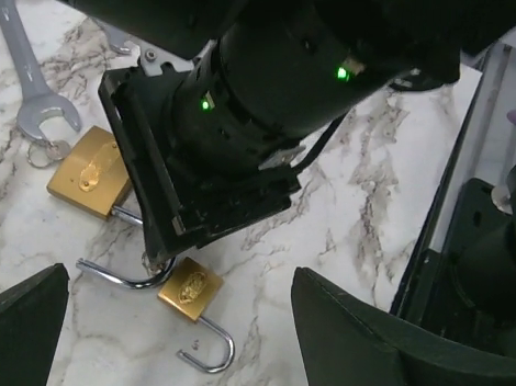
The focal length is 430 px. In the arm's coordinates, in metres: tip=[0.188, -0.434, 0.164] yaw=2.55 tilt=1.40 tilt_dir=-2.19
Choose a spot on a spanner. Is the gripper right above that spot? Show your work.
Spanner: at (42, 104)
Going straight down, the gripper lands at: (154, 366)
Offset right in the picture ≈ -0.105 m
Offset up in the picture ≈ 0.209 m
Picture right, in the arm's axes = (cos(yaw), sin(yaw)) = (cos(2.55), sin(2.55)) = (-0.830, 0.558)
Picture up, in the arm's axes = (-sin(yaw), cos(yaw)) = (-0.558, -0.830)
Move = offset right · picture right + offset up · picture up = -0.105 · (-0.830, 0.558) + 0.209 · (-0.558, -0.830) = (-0.029, -0.232) m
Goal = tip + move = (0.188, -0.434) + (-0.029, -0.232) = (0.159, -0.666) m
Distance to move = √((-0.029)² + (-0.232)²) = 0.234 m
Lined up (within 0.02 m)? 0.234 ≥ 0.02, so no
